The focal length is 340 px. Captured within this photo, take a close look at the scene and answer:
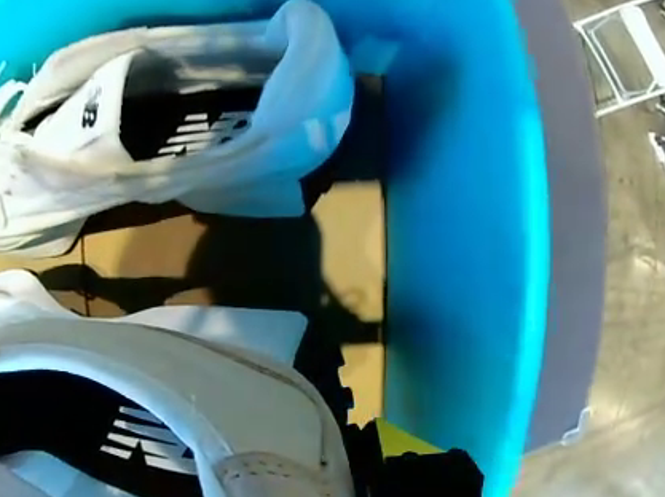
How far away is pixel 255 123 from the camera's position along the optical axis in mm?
105

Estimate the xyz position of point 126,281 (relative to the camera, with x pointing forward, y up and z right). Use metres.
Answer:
(0.195, -0.018, -0.137)

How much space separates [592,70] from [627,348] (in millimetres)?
1460

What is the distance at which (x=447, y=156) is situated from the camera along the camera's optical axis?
0.428 ft

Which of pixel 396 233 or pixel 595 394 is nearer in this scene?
pixel 396 233

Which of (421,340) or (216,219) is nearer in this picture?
(421,340)

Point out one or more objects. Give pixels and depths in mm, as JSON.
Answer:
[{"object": "box", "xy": [477, 220], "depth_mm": 109}]

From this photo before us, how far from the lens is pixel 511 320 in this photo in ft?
0.295

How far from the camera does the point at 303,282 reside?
209 mm

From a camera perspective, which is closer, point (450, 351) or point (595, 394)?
point (450, 351)

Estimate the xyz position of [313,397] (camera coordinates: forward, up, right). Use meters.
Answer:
(0.089, -0.042, -0.006)

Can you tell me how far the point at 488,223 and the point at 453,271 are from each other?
0.030m

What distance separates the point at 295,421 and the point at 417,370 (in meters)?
0.103

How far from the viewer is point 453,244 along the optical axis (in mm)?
127

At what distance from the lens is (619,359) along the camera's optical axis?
1.211 m

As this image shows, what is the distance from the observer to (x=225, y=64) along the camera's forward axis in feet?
0.456

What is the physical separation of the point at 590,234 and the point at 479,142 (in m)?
0.239

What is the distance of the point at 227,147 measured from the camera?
11.2 centimetres
